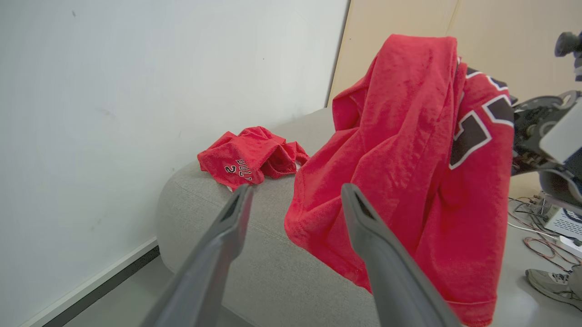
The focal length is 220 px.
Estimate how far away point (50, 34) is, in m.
0.307
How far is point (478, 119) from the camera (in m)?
0.163
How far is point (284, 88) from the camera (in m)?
1.008
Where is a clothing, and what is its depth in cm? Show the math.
Position in the image: (253, 155)
Opposite edges: (200, 166), (300, 145)
Apparent size = √((300 - 200)² + (166 - 145)²) = 102 px
Actual size ≈ 20.7 cm
Distance = focal length × actual size / apparent size = 220 × 20.7 / 102 = 44.6 cm
